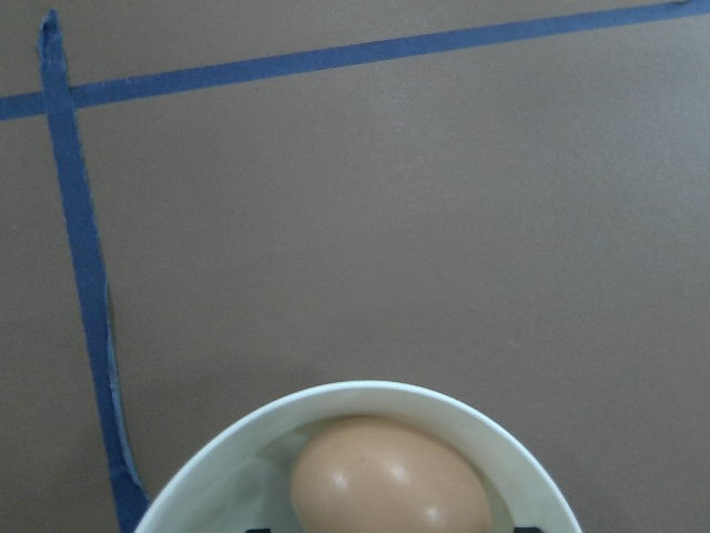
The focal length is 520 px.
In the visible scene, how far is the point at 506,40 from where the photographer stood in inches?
9.41

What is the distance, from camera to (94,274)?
176 mm

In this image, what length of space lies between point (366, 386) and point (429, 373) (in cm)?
4.3

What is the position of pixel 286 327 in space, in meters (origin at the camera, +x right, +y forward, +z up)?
(-0.024, 0.182, -0.020)

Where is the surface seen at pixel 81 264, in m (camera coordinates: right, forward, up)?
(-0.094, 0.177, 0.002)

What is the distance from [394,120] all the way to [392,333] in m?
0.090

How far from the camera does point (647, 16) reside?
26.0 centimetres

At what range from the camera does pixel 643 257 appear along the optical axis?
21.6 cm

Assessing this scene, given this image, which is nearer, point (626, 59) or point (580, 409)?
point (580, 409)

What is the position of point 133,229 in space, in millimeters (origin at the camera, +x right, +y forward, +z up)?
(-79, 183, 14)

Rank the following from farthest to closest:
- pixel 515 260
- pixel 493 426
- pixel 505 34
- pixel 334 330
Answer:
1. pixel 505 34
2. pixel 515 260
3. pixel 334 330
4. pixel 493 426

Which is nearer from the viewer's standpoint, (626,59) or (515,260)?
(515,260)

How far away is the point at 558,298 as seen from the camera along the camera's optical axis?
0.204m

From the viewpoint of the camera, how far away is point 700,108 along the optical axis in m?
0.248

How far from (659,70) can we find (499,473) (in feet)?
0.699

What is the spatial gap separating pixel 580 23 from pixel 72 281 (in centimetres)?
25.1

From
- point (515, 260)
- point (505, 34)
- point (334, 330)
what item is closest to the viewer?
point (334, 330)

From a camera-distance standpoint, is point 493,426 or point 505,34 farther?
point 505,34

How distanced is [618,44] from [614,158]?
0.213 ft

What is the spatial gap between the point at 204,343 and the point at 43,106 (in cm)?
10.9

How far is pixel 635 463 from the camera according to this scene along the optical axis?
0.189 m

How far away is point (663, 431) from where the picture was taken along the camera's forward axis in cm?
19.5

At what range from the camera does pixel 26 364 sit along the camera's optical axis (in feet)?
0.540
